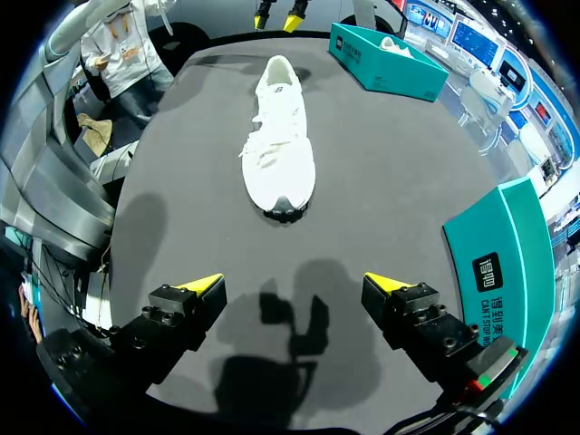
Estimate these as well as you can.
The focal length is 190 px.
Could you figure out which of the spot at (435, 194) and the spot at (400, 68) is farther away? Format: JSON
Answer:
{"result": "spot at (400, 68)"}
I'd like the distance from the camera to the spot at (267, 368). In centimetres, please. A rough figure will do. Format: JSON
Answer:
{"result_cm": 18}
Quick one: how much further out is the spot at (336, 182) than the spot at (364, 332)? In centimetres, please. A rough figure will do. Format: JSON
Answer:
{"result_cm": 10}
